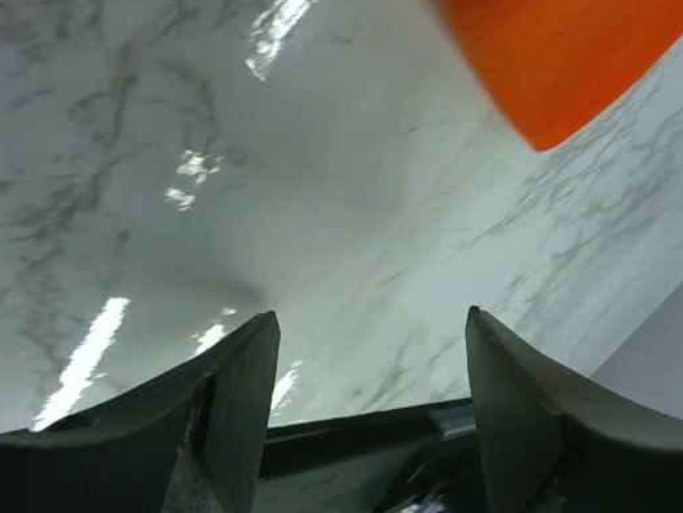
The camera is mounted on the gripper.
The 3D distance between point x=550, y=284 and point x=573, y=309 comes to 7.8 cm.
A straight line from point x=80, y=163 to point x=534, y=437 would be 9.3 cm long.
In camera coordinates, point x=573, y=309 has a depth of 35.6 cm.
